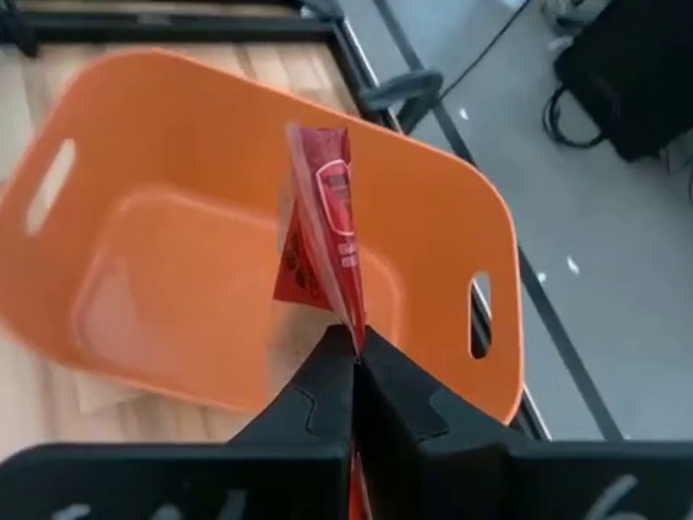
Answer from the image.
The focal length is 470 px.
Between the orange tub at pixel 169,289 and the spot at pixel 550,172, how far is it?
183.3 cm
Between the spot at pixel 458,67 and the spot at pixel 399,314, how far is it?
183.8 cm
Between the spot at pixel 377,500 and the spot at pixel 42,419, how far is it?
26.9 cm
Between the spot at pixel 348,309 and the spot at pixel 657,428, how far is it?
179.0 cm
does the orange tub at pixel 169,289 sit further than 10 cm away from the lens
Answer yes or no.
yes
